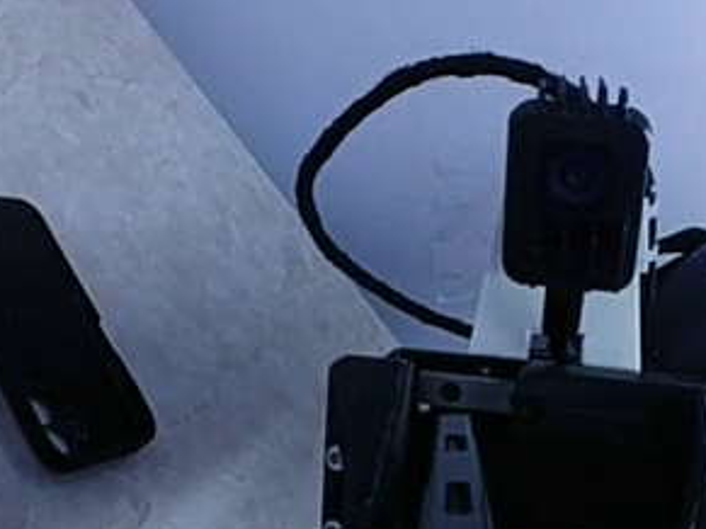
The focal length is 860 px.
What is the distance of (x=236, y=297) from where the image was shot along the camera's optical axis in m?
0.568

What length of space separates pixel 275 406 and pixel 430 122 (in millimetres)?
340

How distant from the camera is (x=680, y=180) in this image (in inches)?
27.28

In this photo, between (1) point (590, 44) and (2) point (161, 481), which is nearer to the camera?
(2) point (161, 481)

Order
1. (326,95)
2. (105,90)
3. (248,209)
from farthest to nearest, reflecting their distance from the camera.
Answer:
(326,95) → (248,209) → (105,90)

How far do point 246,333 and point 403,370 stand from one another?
0.336m

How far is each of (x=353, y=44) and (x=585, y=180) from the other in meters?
0.598

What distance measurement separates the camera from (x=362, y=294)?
0.730 meters

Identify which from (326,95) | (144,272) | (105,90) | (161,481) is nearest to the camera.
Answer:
(161,481)

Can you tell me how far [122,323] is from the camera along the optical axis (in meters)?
0.459

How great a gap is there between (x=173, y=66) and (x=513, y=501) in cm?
59.2

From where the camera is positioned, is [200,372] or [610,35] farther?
[610,35]

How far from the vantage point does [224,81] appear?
0.822 meters

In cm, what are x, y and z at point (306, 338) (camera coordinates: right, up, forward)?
(-3.3, -5.2, 60.7)

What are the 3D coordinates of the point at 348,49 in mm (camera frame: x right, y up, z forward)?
(-7, 197, 775)

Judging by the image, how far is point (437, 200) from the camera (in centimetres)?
76.9

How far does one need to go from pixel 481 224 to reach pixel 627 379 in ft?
1.781

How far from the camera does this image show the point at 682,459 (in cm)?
21.7

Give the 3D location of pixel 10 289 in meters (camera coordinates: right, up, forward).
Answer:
(-0.164, -0.008, 0.392)

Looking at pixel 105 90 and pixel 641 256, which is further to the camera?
pixel 105 90

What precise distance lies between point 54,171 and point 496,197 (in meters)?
0.397

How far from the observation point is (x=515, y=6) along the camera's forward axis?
2.355 ft

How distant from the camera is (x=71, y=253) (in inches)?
18.16
